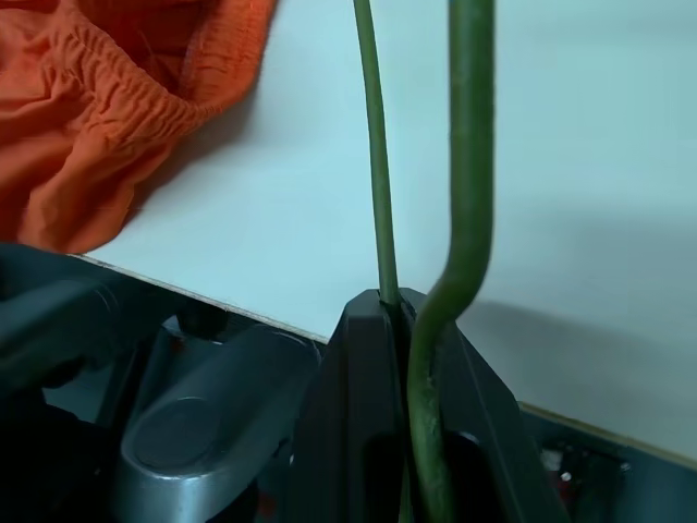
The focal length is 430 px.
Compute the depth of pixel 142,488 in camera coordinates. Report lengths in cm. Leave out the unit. 26.8
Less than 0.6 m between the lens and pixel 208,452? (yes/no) yes
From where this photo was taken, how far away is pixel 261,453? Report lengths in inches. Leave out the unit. 11.7
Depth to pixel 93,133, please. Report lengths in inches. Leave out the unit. 6.2
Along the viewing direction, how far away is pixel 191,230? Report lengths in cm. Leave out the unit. 19.1
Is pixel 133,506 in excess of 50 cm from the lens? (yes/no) no
